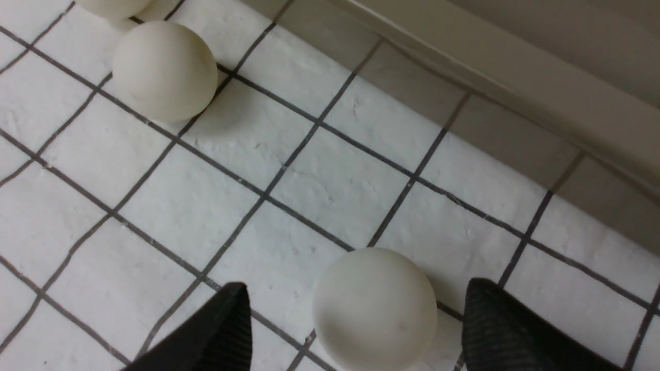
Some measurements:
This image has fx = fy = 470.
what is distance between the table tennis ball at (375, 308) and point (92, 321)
around 11.3 centimeters
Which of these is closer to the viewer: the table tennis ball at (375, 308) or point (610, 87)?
point (610, 87)
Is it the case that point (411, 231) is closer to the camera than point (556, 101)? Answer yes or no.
no
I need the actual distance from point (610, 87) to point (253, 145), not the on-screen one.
around 14.0 centimeters
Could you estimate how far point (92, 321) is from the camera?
around 17.8 centimeters
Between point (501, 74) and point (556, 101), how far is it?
around 1.3 centimeters
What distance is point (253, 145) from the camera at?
around 20.3 centimeters
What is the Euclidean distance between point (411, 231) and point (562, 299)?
around 5.9 centimeters
